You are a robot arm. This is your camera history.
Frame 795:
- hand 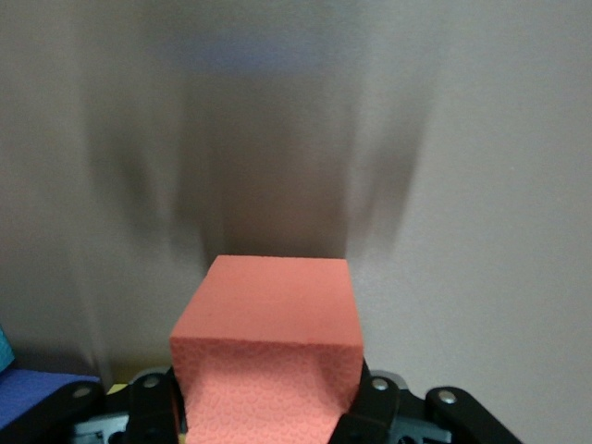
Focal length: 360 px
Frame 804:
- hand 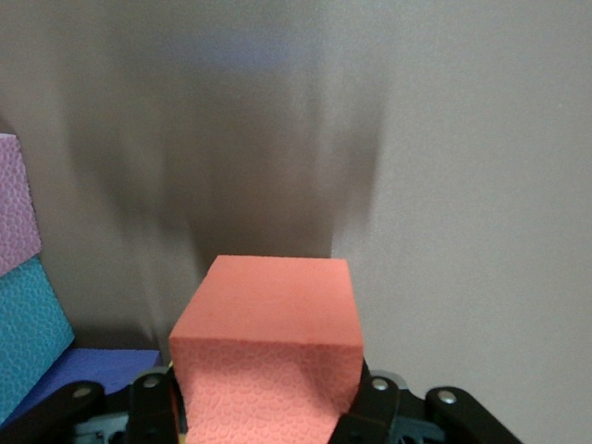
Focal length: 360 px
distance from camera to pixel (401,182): 176 mm
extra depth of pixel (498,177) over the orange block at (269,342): 70 mm
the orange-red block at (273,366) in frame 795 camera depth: 109 mm
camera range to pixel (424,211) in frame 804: 182 mm
